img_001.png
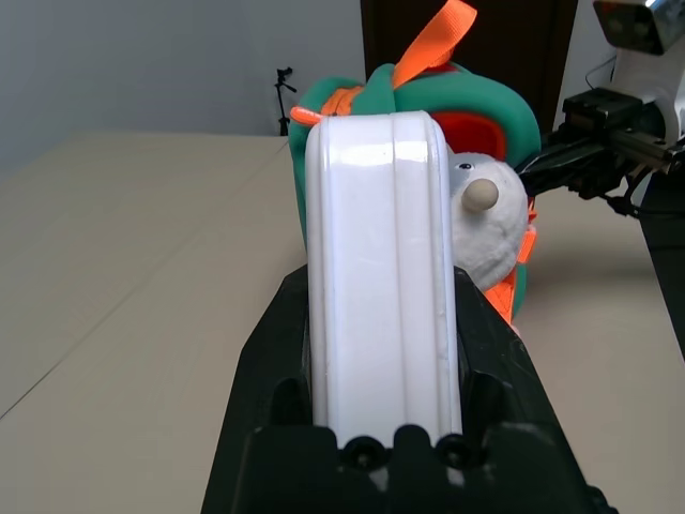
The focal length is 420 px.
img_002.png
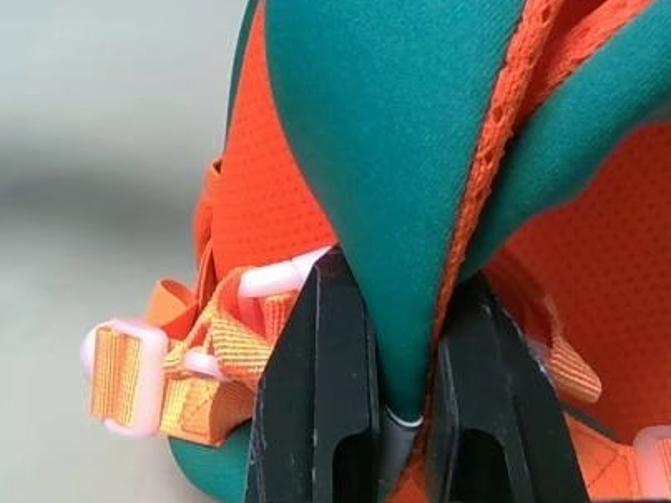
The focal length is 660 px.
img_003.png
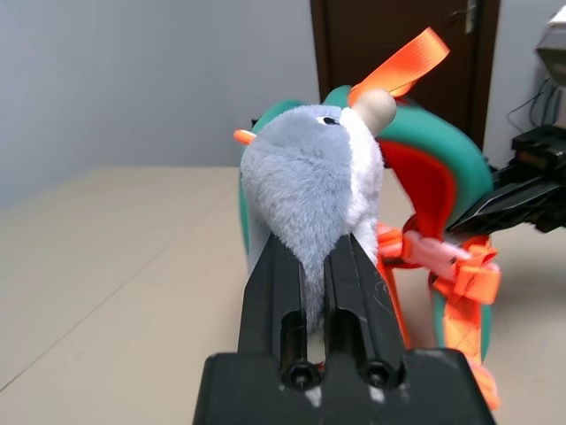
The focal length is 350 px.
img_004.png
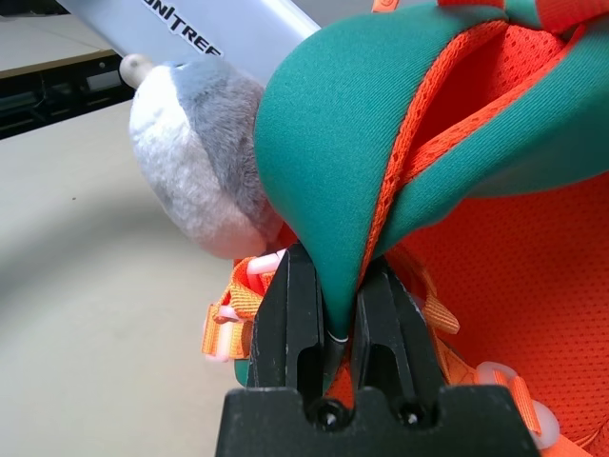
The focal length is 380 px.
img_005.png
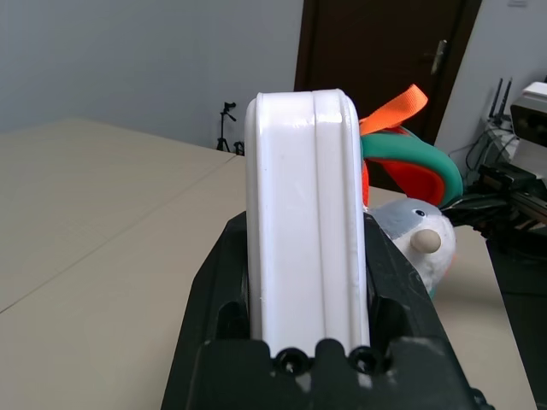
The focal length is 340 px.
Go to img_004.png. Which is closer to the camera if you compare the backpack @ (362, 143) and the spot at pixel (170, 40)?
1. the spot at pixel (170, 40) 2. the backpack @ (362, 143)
2
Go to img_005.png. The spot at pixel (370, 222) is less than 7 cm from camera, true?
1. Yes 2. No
2
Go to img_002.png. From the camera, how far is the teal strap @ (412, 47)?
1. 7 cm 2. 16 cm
1
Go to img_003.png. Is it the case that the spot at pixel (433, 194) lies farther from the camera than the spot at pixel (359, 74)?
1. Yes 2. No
2
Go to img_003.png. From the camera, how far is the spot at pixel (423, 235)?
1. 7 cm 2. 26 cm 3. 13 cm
2
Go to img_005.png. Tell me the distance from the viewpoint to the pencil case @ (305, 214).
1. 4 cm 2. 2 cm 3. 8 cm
3
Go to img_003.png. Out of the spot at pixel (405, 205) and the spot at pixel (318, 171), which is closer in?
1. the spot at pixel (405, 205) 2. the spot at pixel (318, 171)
2
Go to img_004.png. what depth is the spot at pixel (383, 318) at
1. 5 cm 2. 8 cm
2
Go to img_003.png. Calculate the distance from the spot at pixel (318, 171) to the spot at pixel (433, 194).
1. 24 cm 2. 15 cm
2
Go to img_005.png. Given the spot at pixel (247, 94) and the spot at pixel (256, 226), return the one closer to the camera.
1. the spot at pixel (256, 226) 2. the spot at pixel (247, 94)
1
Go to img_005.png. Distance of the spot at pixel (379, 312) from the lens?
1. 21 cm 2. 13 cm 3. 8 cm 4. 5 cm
3
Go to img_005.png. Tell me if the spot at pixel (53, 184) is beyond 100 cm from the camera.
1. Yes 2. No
2
